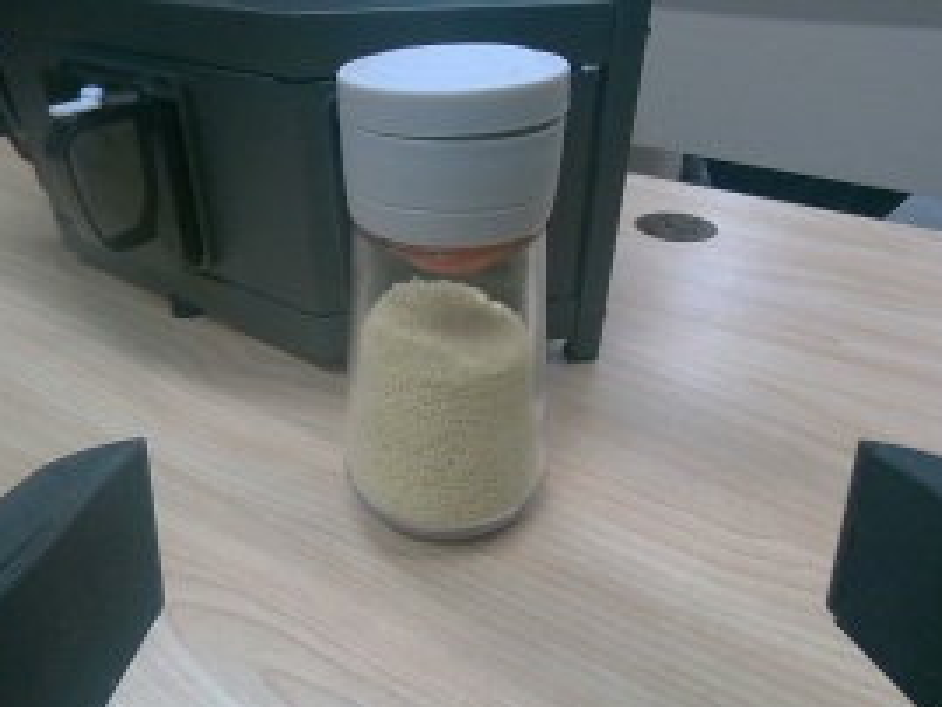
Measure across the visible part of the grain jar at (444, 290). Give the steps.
Real span ≈ 5.8 cm
Endpoints: (351, 290), (544, 290)
Apparent span = 544 − 351 = 193 px
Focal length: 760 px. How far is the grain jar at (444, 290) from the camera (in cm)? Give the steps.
Distance = focal length × real span / apparent span = 760 × 5.8 / 193 = 22.8 cm
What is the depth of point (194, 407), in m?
0.332
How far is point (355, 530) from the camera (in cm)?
26.8
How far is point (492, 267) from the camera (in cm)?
21.1
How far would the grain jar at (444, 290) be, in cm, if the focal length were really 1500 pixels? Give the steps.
Distance = focal length × real span / apparent span = 1500 × 5.8 / 193 = 45.1 cm
